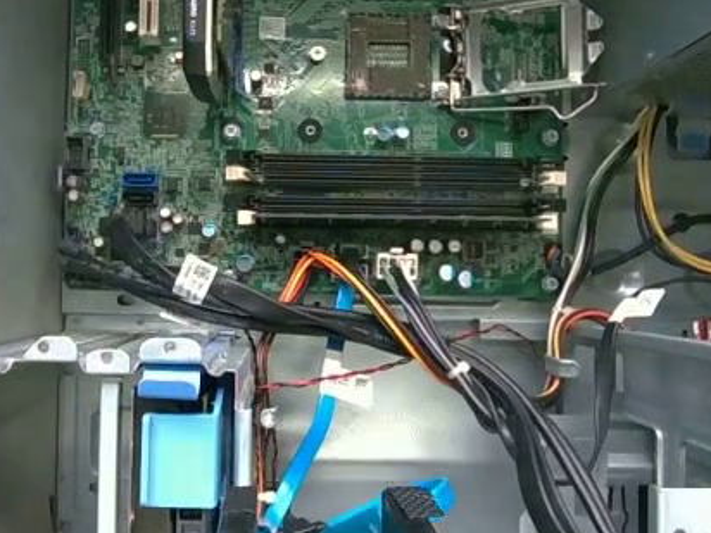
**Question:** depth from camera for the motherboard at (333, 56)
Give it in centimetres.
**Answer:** 33.7 centimetres

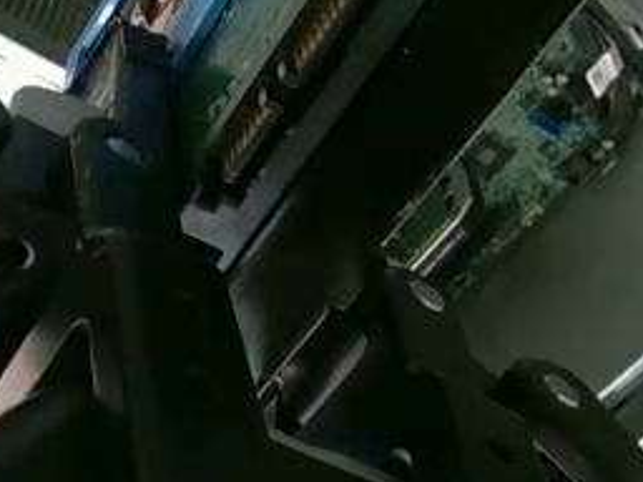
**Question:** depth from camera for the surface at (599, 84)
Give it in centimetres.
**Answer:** 44.0 centimetres

